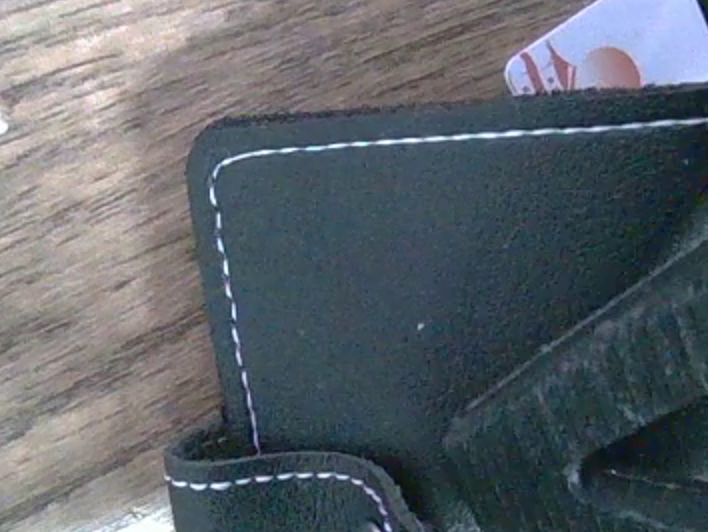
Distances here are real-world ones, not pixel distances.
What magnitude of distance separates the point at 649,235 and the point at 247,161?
0.155 feet

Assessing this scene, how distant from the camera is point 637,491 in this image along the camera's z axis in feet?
0.260

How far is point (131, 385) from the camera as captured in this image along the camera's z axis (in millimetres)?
110

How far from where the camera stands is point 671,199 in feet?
0.281

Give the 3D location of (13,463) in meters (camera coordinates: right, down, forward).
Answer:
(-0.046, 0.027, 0.106)

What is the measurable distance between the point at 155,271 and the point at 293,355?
0.027 m

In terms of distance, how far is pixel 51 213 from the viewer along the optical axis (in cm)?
10.4

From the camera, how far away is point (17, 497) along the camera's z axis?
0.107m

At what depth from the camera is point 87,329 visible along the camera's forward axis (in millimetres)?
107

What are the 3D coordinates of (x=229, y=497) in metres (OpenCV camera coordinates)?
(-0.015, 0.028, 0.094)

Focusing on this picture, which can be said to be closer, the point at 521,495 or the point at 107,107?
the point at 521,495

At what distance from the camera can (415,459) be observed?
9.1 cm

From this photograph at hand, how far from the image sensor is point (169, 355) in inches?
4.36

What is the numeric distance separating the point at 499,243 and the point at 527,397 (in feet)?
0.059

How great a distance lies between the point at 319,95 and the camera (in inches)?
4.43

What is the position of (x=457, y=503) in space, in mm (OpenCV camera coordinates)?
(12, 28, 91)

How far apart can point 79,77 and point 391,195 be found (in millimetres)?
44

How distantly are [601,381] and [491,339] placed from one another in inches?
0.67

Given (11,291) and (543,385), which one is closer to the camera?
(543,385)

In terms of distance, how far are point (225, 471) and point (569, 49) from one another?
8.2 centimetres
